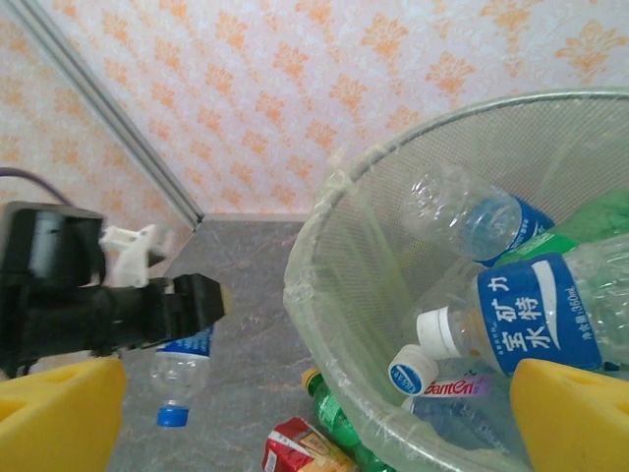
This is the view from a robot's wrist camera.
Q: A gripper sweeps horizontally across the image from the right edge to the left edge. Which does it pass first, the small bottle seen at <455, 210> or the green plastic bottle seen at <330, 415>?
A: the small bottle
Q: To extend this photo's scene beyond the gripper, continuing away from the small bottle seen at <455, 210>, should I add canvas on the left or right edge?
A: left
